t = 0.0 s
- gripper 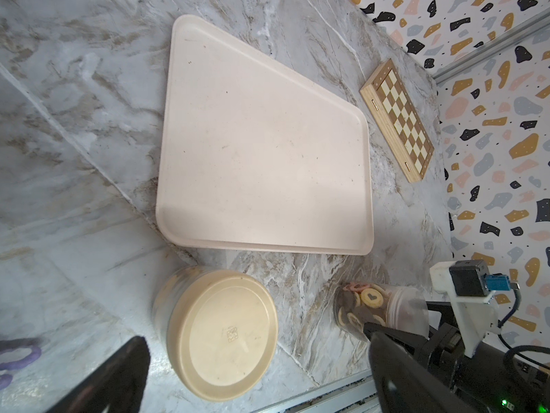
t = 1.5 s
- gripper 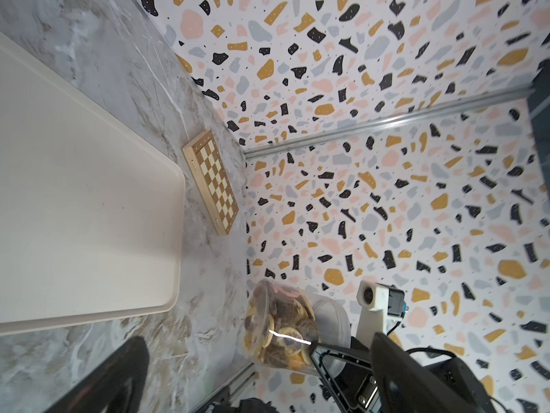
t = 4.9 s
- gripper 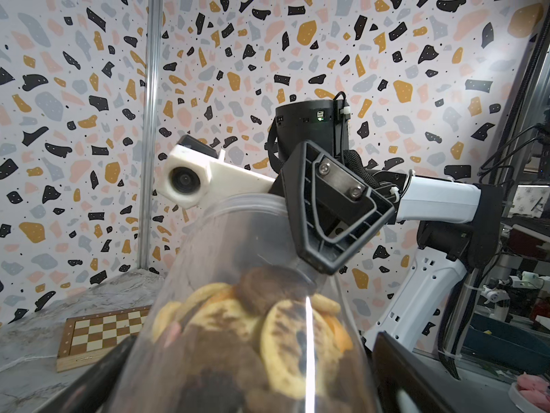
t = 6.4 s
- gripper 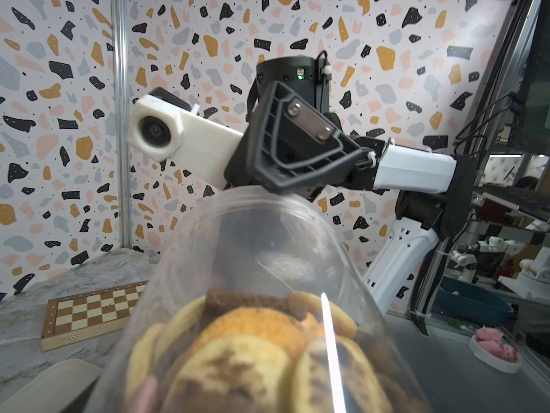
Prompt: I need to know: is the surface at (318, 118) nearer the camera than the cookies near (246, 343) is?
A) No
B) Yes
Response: A)

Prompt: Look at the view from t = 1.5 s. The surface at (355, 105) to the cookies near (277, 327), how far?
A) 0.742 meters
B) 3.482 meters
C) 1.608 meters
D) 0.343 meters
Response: A)

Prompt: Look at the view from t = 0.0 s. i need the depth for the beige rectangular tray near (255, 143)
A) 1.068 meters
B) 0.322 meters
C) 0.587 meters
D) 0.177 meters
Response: B)

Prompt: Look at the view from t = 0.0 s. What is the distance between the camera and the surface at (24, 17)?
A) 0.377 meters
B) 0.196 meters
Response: B)

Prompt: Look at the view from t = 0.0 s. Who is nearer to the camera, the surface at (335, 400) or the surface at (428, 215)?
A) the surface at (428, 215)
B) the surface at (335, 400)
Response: B)

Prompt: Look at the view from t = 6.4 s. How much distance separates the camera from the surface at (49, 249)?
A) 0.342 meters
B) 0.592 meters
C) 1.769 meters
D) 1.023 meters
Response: B)

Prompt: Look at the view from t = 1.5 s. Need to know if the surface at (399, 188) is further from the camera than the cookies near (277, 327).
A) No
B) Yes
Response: B)

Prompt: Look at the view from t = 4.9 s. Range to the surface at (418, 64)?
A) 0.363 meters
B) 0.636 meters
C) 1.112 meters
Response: B)

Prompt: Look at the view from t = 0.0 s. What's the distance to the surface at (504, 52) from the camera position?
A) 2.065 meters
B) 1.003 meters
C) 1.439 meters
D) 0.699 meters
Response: D)

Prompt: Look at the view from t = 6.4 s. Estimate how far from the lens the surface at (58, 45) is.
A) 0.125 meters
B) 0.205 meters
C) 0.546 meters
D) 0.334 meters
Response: C)

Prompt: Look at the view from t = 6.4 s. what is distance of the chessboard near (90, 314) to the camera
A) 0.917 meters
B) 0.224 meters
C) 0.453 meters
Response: C)

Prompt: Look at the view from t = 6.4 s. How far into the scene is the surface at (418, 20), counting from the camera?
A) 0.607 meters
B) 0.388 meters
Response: A)

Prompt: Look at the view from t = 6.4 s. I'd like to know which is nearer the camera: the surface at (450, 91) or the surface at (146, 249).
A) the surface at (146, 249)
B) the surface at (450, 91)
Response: B)

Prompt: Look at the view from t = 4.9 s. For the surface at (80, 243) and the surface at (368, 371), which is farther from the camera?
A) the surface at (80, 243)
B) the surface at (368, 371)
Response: A)

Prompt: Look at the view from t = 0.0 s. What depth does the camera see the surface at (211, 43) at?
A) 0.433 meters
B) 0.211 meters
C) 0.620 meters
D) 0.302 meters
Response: D)

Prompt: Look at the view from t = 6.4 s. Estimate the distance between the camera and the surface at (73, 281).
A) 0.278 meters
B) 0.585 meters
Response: B)

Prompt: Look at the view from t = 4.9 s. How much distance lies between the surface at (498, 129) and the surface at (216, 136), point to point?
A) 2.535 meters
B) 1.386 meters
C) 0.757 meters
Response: C)

